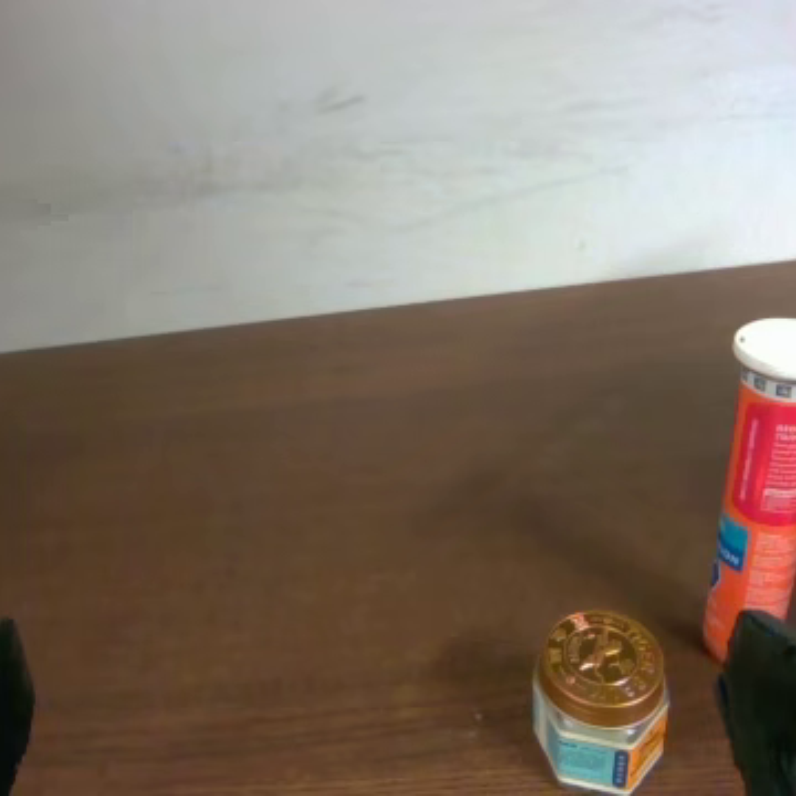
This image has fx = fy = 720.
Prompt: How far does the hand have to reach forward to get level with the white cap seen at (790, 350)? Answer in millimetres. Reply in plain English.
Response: Moving straight along its axis, the tool tip reaches the level of the white cap seen at (790, 350) after 134 millimetres.

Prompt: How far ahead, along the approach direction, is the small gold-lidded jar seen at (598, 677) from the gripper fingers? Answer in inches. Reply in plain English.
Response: The small gold-lidded jar seen at (598, 677) lies ahead of the gripper tips, along the gripper axis, by 3.6 inches.

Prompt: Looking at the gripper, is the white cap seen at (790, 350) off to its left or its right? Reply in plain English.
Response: To bring the tool in line with the white cap seen at (790, 350), nudge it right.

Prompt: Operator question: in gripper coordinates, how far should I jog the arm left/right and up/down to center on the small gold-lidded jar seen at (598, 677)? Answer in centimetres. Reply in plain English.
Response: The alignment correction needed for the small gold-lidded jar seen at (598, 677) in the tool frame is 6.7 centimetres to the right and 10.2 centimetres down.

